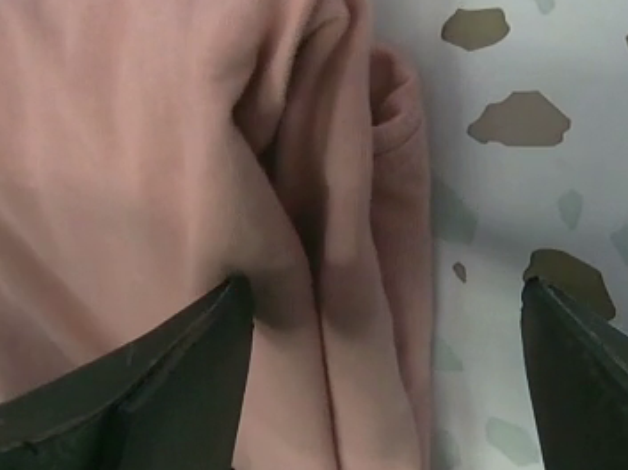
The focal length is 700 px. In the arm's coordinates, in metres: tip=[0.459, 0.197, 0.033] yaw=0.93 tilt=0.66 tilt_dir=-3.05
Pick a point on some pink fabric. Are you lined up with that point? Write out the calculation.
Pink fabric: pixel (50, 155)
Spot straight below the gripper: (396, 283)
Error right in the picture ≈ -0.085 m
Error up in the picture ≈ 0.022 m
Picture right, in the arm's axes = (cos(yaw), sin(yaw)) = (cos(0.93), sin(0.93)) = (0.598, 0.802)
Picture up, in the arm's axes = (-sin(yaw), cos(yaw)) = (-0.802, 0.598)
Move = error right * picture right + error up * picture up = -0.085 * (0.598, 0.802) + 0.022 * (-0.802, 0.598) = (-0.068, -0.055) m
New position = tip + move = (0.459, 0.197) + (-0.068, -0.055) = (0.391, 0.142) m
Distance to move = sqrt((-0.068)^2 + (-0.055)^2) = 0.087 m
Lined up (within 0.02 m)? 0.087 >= 0.02, so no
